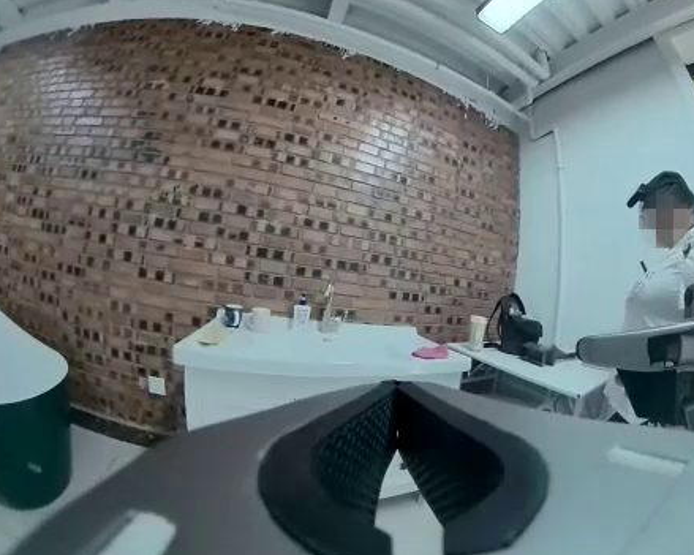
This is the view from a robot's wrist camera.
- Find the depth of the point at column 266, row 258. Report lengths in inches.
- 44.8 inches.
- Find the depth of the vanity at column 286, row 361. Report lengths in inches.
- 26.7 inches.
- Find the depth of the point at column 433, row 394. Report lengths in inches.
- 3.5 inches.
- Find the depth of the point at column 340, row 195. Report lengths in inches.
- 47.7 inches.
